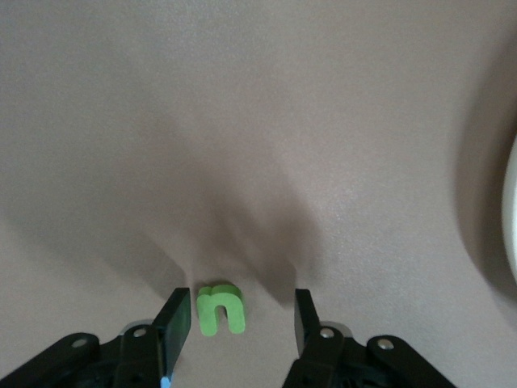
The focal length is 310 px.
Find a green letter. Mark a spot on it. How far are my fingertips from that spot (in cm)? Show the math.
Where the fingertips would meet: pixel (241, 315), depth ≈ 16.4 cm
Green letter: pixel (227, 295), depth ≈ 15.4 cm
Ahead = object depth - fingertip depth = 15.4 - 16.4 = -1.0 cm
Right of the fingertips ≈ -0.6 cm
Down from the fingertips ≈ -1.4 cm
Total distance = √(ahead² + right² + down²) = √((-1.0)² + (-0.6)² + (-1.4)²) = 1.8 cm
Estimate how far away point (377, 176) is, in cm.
15.1
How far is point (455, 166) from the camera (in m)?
0.15
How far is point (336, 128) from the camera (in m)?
0.14
